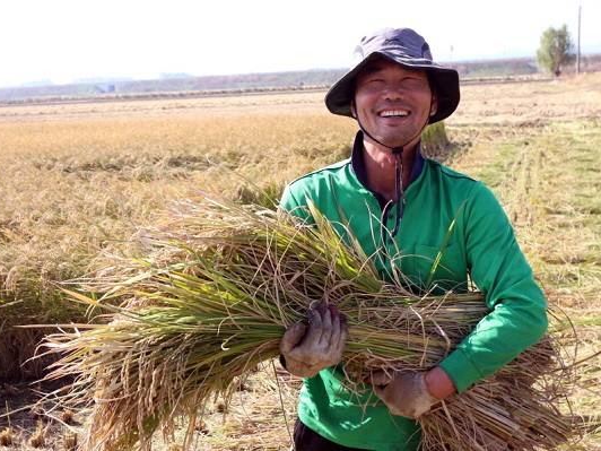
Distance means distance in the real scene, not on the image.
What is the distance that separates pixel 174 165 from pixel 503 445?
446 inches

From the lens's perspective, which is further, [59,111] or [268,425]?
[59,111]

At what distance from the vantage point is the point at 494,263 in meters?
1.77

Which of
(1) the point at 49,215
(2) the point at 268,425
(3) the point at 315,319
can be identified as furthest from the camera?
(1) the point at 49,215

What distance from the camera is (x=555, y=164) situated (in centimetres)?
1118

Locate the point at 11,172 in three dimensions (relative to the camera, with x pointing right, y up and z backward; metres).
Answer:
(-3.88, 0.71, -10.40)

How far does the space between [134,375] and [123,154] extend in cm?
1236

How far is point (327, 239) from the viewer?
6.28 feet

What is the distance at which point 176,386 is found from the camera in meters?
1.76

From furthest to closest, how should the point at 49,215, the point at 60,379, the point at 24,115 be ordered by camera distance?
the point at 24,115 → the point at 49,215 → the point at 60,379

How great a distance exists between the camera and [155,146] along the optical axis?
14.8 m

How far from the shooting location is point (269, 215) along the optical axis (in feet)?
6.70

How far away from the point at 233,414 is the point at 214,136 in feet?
44.7

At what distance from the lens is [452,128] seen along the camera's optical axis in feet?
65.2

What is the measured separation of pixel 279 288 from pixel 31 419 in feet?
7.09

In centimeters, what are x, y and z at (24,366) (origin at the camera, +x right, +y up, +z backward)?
(-142, -73, -399)

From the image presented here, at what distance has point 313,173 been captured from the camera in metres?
2.05

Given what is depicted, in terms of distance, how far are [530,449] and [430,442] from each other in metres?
0.27

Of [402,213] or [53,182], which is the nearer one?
[402,213]

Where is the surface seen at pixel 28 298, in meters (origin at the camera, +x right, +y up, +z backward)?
(-1.40, -0.38, -3.99)

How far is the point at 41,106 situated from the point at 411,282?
57286 mm

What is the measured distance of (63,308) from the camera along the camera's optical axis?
3.99 meters
